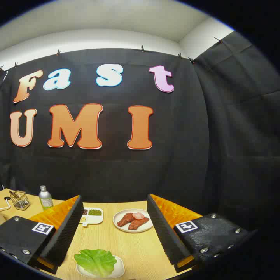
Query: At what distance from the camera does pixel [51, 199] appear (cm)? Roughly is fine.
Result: ~41 cm
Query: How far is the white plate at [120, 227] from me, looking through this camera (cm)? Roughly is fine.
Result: ~39 cm
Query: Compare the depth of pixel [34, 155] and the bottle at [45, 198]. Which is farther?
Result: pixel [34, 155]
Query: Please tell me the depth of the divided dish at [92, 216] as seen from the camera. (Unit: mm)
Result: ~455 mm
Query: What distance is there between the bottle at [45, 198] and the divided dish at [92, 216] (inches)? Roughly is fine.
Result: ~9 in
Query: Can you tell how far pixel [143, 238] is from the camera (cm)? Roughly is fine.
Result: ~34 cm
